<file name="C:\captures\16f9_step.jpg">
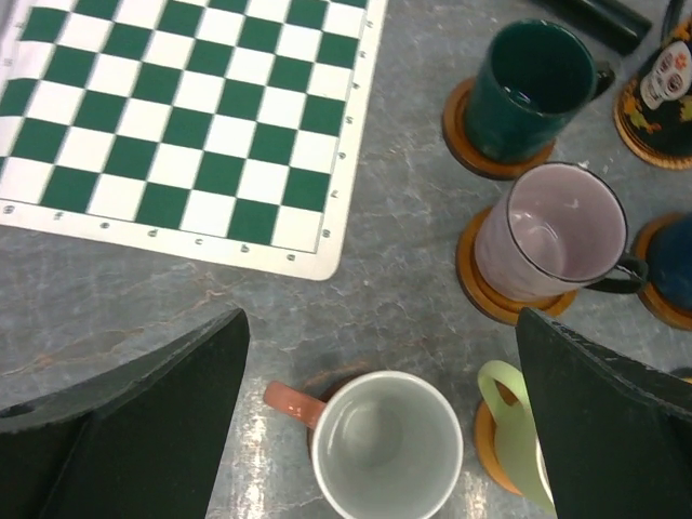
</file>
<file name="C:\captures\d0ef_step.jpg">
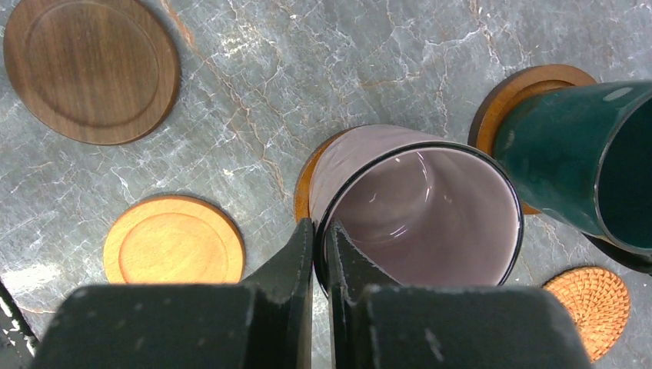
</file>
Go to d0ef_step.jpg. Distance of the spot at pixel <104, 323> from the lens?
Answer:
The scene depth at the spot at pixel <104, 323> is 3.2 centimetres.
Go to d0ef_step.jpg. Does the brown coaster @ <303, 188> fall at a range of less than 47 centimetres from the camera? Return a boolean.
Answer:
true
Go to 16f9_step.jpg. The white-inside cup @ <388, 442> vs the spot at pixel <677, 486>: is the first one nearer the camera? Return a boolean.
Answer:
false
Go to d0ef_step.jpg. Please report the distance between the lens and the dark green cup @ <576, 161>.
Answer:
The scene depth at the dark green cup @ <576, 161> is 16.6 centimetres.
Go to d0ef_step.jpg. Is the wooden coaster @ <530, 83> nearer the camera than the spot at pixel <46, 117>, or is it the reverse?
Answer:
Of the spot at pixel <46, 117> and the wooden coaster @ <530, 83>, the one nearer the lens is the spot at pixel <46, 117>.
